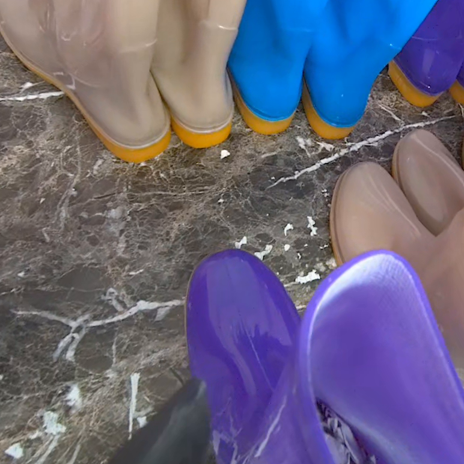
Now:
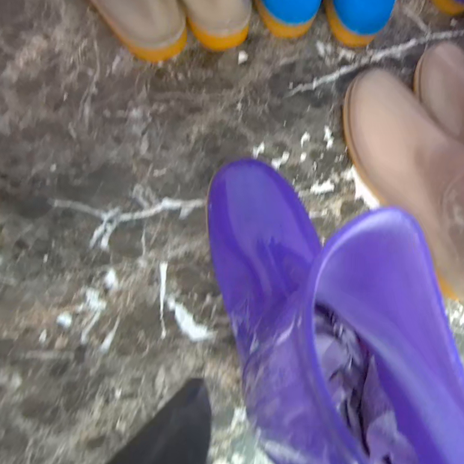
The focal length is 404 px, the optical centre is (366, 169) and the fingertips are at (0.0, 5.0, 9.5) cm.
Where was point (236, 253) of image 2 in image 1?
[216, 352]
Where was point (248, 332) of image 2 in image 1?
[229, 446]
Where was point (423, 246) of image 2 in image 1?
[420, 291]
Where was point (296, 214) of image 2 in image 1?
[280, 304]
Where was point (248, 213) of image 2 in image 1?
[229, 304]
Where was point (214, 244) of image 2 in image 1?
[193, 346]
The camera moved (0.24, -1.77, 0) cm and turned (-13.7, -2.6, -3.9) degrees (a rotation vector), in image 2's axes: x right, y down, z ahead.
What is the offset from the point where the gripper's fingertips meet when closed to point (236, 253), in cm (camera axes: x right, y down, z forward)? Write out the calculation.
Same point in image 1: (216, 352)
Lens distortion: small, but non-square pixels can throw off triangulation
Depth by eye ≈ 32.0 cm
Right of the camera ≈ -10.2 cm
Down from the camera ≈ 6.2 cm
Offset = (right, down, depth) - fingertips = (-10.2, 6.2, 32.0) - (0.0, 5.0, 9.5) = (-10.2, 1.2, 22.5) cm
Is that point where the fingertips would close? no
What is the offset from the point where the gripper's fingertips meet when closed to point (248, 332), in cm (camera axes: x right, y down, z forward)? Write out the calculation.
Same point in image 1: (229, 446)
Lens distortion: small, but non-square pixels can throw off triangulation
Depth by eye ≈ 30.6 cm
Right of the camera ≈ -8.9 cm
Down from the camera ≈ 11.5 cm
Offset = (right, down, depth) - fingertips = (-8.9, 11.5, 30.6) - (0.0, 5.0, 9.5) = (-8.9, 6.5, 21.1) cm
Is that point where the fingertips would close? no
